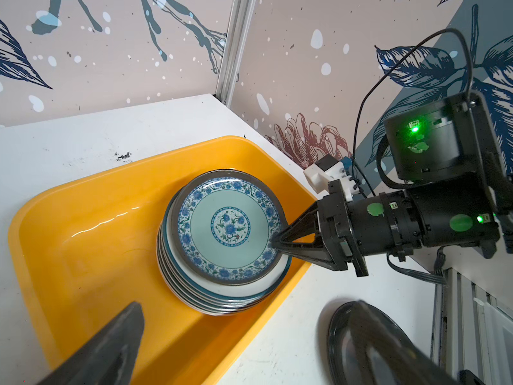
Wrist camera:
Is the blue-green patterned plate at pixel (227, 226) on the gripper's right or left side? Left, judging by the image.
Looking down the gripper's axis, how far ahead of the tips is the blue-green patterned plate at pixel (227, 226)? Approximately 18.2 centimetres.
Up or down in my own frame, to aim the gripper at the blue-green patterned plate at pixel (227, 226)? Shift down.
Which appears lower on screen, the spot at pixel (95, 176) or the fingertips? The fingertips are lower in the shot.
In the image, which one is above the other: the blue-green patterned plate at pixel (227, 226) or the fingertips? The blue-green patterned plate at pixel (227, 226) appears above the fingertips in the image.
